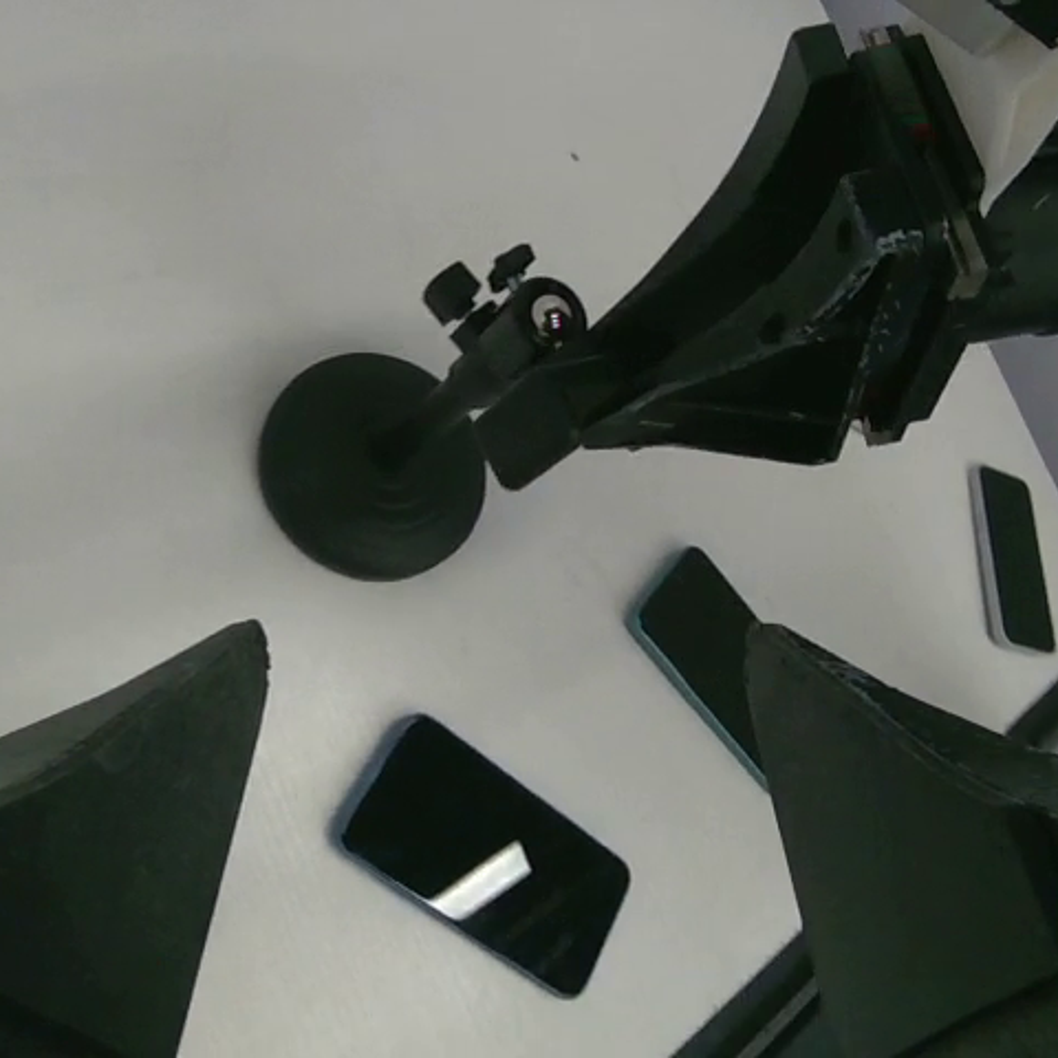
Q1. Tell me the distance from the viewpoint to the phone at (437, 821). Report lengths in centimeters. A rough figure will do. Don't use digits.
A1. thirty-nine centimetres

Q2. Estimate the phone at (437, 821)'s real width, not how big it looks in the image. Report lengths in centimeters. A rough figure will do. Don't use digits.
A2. seven centimetres

